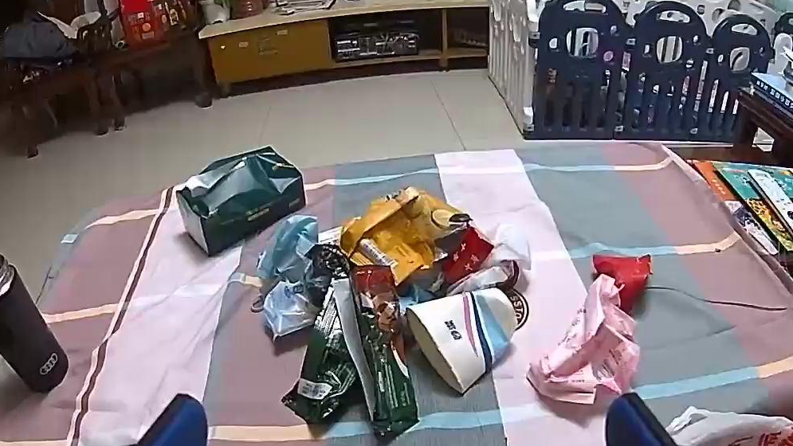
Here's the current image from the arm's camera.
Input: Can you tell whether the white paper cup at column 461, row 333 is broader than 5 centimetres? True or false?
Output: true
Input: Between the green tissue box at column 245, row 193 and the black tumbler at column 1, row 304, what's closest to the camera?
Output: the black tumbler
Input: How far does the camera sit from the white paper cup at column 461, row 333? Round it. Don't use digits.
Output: forty-three centimetres
